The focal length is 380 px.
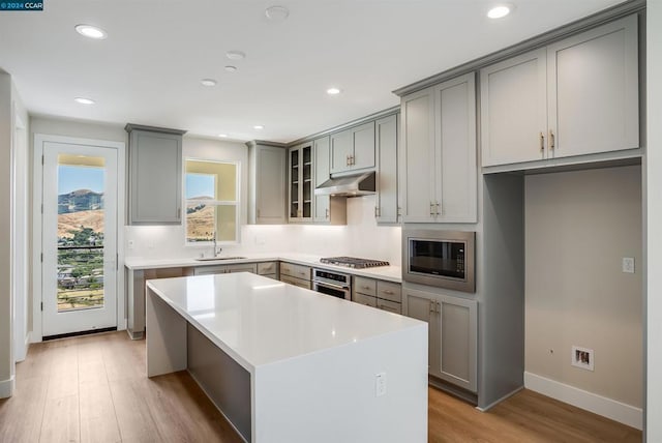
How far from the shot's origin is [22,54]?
8.74 feet

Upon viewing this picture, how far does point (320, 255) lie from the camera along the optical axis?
220 inches

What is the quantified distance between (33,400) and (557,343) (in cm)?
412

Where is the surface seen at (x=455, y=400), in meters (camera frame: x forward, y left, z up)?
(3.01, -0.98, -1.41)

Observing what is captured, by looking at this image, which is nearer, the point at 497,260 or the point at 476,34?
the point at 476,34

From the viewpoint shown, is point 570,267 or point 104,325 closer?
point 570,267

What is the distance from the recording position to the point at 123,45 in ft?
8.29

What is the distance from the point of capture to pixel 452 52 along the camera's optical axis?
263 centimetres

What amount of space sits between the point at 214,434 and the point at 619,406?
2.77 m

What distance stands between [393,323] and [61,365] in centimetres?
348

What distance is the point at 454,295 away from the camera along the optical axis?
300 cm

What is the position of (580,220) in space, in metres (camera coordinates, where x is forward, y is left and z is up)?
(2.86, -1.87, 0.00)

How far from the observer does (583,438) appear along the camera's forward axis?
8.04ft

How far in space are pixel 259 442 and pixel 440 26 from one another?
7.69ft

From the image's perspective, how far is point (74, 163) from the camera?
180 inches

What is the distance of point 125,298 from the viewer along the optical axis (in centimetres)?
484

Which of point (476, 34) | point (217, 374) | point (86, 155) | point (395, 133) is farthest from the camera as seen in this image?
point (86, 155)

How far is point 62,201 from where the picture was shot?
4492 millimetres

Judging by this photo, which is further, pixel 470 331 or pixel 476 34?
pixel 470 331

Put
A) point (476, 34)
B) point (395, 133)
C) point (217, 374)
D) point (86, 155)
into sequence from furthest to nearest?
point (86, 155)
point (395, 133)
point (217, 374)
point (476, 34)

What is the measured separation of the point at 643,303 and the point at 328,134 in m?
3.67

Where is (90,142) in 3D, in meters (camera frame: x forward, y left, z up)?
(4.61, 2.90, 0.96)

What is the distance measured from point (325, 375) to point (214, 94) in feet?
9.45
